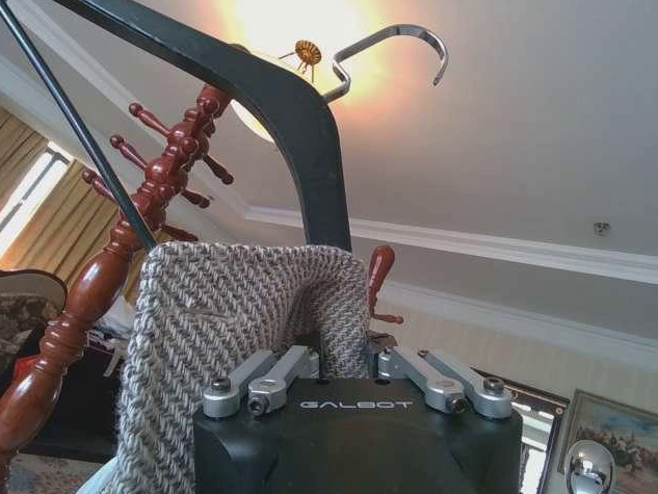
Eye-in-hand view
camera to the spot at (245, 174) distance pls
370.2cm
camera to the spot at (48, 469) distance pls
252.7cm
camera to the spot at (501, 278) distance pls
311.0cm
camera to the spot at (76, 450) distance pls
281.8cm
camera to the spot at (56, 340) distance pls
69.5cm
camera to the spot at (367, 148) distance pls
256.1cm
